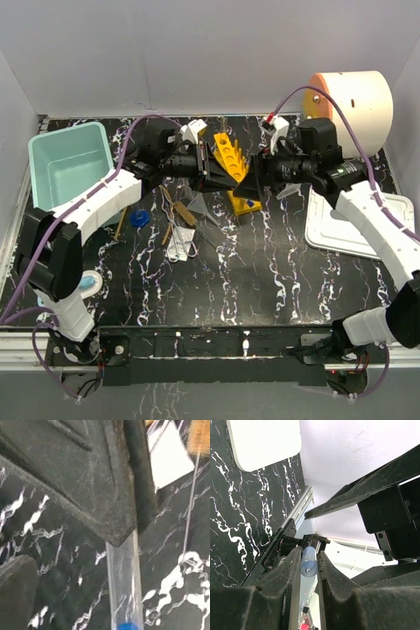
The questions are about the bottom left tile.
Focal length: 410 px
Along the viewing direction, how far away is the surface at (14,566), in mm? It's about 131 millimeters away.
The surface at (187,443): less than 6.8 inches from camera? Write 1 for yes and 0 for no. 0
